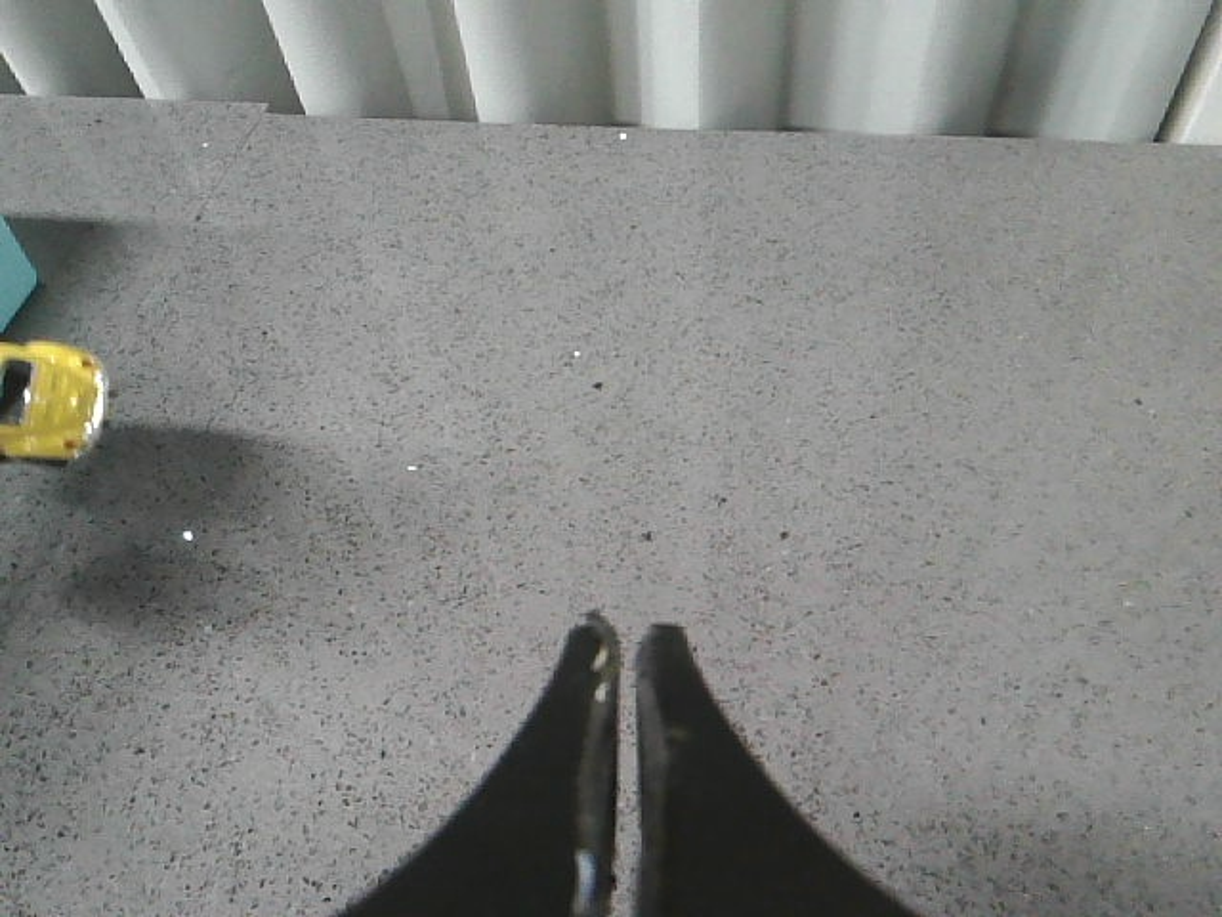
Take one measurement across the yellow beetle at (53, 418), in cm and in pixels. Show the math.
Physical size ≈ 4.9 cm
Endpoints: (53, 342), (53, 461)
Size in pixels = 461 − 342 = 119 px
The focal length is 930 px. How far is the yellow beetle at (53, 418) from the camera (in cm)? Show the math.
Distance from the camera = focal length × physical size / size in pixels = 930 × 4.9 / 119 = 38.3 cm
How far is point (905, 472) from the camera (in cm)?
42.8
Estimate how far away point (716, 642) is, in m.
0.38
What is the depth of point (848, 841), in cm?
33.5
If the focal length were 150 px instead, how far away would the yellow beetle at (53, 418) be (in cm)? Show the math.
Distance from the camera = focal length × physical size / size in pixels = 150 × 4.9 / 119 = 6.2 cm
